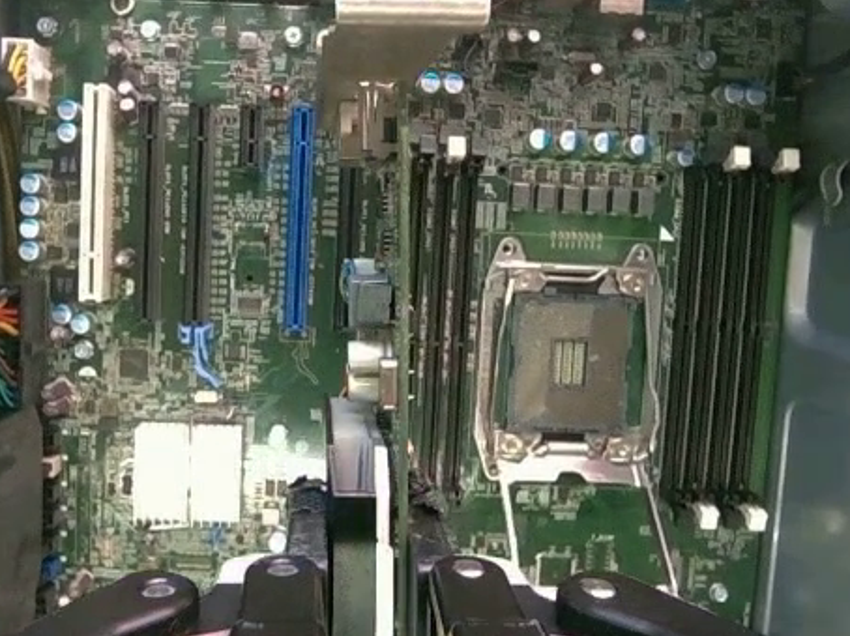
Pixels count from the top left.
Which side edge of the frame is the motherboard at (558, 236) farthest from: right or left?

left

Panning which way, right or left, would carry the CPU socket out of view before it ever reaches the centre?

left

